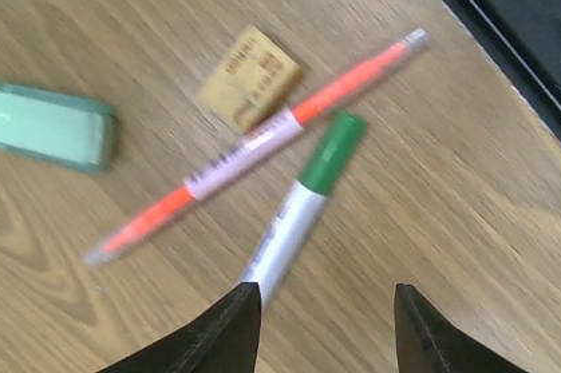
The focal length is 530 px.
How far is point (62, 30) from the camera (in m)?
0.199
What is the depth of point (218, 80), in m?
0.184
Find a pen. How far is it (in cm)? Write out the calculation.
Position in the image: (299, 213)
Edge pixels: (285, 198), (317, 216)
Size in pixels = sqrt((317 - 285)^2 + (216 - 198)^2) = 37 px
Actual size ≈ 1.4 cm
Distance = focal length * actual size / size in pixels = 530 * 1.4 / 37 = 20.1 cm
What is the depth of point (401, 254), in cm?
20.0
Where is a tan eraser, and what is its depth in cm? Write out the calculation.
Position in the image: (255, 76)
Edge pixels: (222, 117), (277, 48)
Size in pixels = sqrt((277 - 222)^2 + (117 - 48)^2) = 88 px
Actual size ≈ 3.1 cm
Distance = focal length * actual size / size in pixels = 530 * 3.1 / 88 = 18.7 cm
